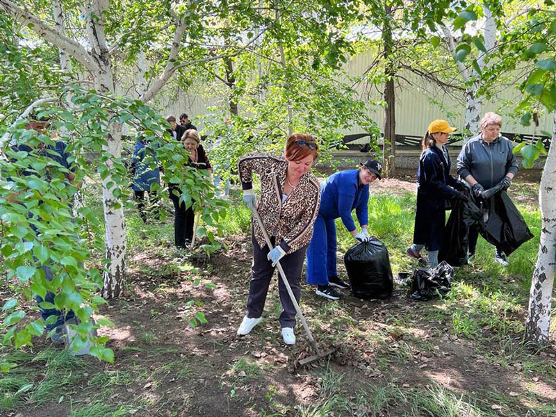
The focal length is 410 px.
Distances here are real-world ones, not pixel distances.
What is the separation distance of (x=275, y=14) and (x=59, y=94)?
99.2 inches

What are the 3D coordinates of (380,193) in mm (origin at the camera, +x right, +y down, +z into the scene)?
(2202, -321, 8805)

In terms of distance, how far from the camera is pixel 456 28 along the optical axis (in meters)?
1.30

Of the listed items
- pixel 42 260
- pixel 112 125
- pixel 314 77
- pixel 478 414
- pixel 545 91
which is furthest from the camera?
pixel 314 77

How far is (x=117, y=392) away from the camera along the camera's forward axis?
2.48m

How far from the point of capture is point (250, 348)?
3020 mm

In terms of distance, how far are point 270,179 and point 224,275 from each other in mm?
1925

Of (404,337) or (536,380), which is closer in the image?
(536,380)

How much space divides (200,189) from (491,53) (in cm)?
217

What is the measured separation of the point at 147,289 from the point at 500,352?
10.2 feet

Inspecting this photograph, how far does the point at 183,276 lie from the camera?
174 inches

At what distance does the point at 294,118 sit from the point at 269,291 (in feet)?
6.88

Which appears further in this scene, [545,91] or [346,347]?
[346,347]

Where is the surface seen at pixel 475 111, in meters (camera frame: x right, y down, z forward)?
(3.25, -1.60, 6.75)

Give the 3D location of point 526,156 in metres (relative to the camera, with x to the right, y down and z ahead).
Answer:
(0.76, -0.16, 1.25)

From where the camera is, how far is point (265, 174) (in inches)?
116

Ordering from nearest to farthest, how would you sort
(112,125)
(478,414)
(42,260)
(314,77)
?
(42,260) < (478,414) < (112,125) < (314,77)

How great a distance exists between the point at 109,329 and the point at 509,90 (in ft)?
46.5

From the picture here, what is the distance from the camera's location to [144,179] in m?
6.49

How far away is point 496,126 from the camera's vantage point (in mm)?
3994

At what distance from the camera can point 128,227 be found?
604 cm

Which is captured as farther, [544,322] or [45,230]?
[544,322]

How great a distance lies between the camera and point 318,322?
339 cm
